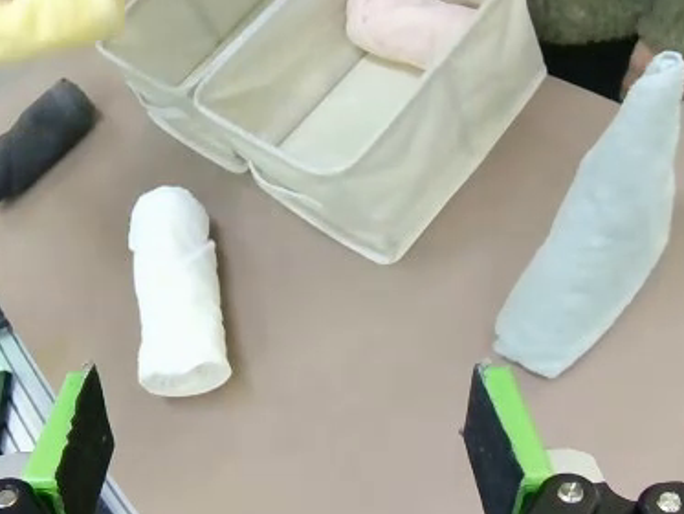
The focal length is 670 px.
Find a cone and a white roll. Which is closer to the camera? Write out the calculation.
Cone: pixel (596, 228), depth ≈ 42.7 cm
White roll: pixel (182, 314), depth ≈ 59.1 cm
Depths: 42.7 < 59.1
Closer: cone
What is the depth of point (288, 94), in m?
0.725
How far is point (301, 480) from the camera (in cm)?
53.6
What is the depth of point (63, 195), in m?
0.884
